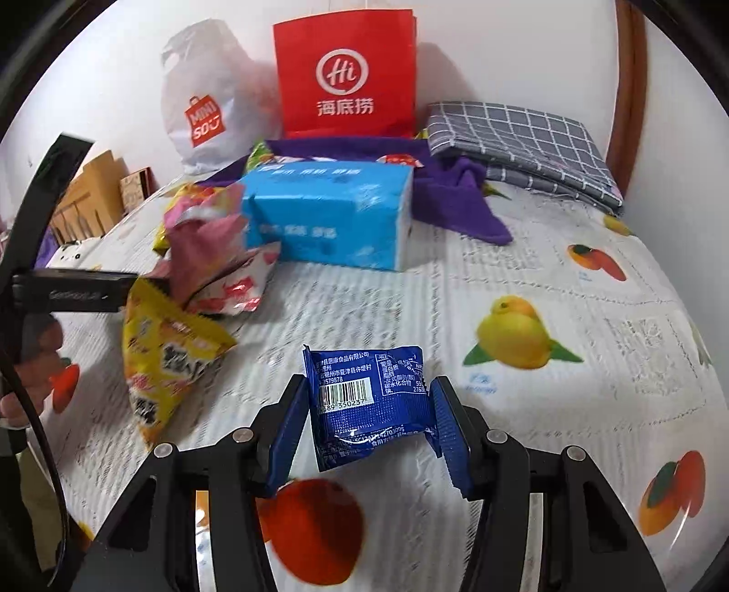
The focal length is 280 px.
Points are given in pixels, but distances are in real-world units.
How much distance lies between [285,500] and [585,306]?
0.241 meters

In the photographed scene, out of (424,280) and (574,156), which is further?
(574,156)

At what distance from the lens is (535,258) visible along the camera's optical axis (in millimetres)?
219

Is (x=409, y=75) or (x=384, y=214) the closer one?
(x=384, y=214)

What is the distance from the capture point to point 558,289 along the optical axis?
0.191m

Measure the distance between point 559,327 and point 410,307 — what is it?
0.357 feet

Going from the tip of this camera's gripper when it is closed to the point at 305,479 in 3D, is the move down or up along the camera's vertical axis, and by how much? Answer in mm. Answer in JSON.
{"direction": "down", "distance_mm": 40}

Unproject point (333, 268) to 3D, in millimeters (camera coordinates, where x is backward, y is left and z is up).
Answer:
(-212, 28, 32)

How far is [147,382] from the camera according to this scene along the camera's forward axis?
10.2cm

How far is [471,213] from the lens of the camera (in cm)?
23.5

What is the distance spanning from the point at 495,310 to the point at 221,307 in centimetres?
18.3

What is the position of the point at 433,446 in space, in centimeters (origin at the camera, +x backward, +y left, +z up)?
(-11.0, -2.8, -6.0)

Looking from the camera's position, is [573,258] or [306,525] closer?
[306,525]

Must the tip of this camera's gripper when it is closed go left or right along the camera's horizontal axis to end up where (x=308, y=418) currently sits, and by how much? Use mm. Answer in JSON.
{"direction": "left", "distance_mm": 30}

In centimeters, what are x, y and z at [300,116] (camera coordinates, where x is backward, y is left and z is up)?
(-39.1, 12.0, 33.5)

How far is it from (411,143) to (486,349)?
362 millimetres

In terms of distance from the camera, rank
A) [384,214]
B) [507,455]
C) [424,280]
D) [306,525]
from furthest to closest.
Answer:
1. [424,280]
2. [384,214]
3. [306,525]
4. [507,455]

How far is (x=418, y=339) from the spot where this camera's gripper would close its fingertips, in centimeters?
4.6

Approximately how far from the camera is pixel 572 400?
12.6cm

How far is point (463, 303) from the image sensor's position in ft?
0.600

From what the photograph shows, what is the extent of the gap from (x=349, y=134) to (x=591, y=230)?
15.71 inches

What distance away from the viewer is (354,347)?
15.7cm

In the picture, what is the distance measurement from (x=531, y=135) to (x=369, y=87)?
0.962ft

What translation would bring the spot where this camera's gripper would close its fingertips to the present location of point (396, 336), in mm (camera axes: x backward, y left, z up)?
(-35, -14, 21)

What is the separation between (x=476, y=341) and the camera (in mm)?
159

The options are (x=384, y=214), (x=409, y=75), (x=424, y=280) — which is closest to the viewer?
(x=384, y=214)

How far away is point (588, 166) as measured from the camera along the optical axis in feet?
1.091
